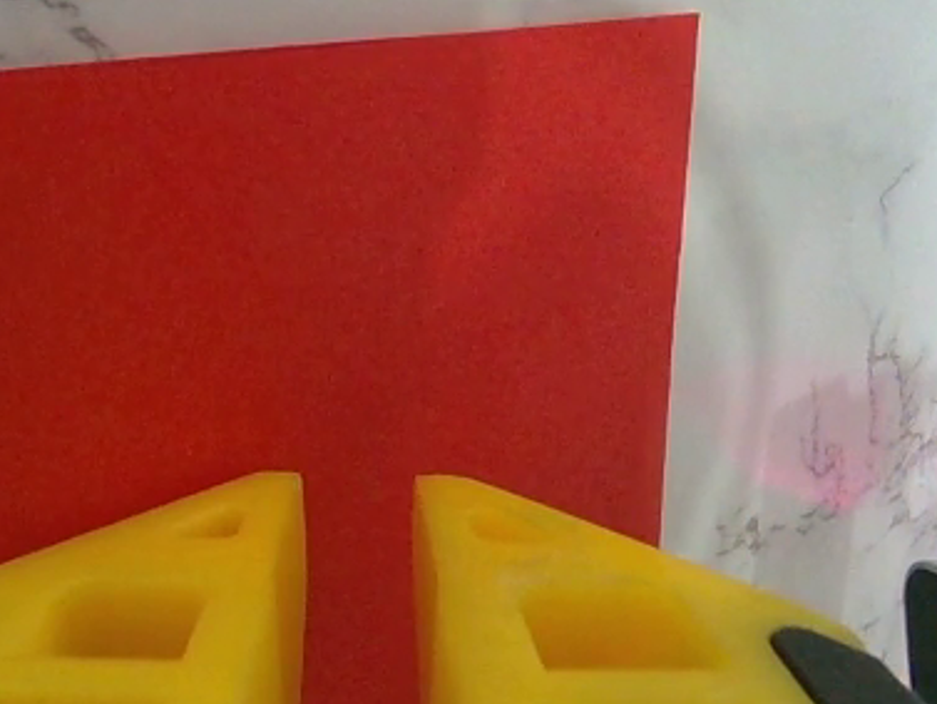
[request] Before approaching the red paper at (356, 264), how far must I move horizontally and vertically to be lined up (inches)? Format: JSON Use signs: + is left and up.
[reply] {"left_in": 0.0, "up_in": 0.9}
